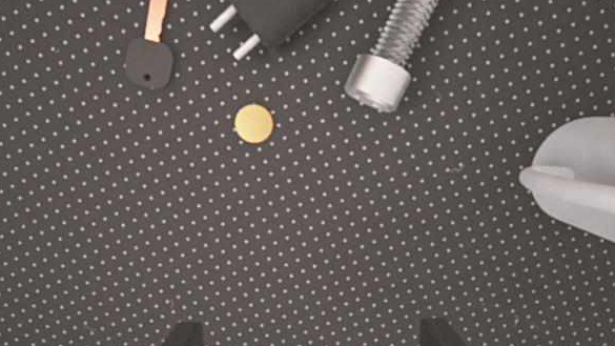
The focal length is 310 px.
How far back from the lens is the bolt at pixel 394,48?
16.3 centimeters

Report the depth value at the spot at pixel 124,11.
18.0 centimeters

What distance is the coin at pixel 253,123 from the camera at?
18.9 centimeters

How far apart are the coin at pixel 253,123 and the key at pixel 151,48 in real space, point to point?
7.2 centimeters

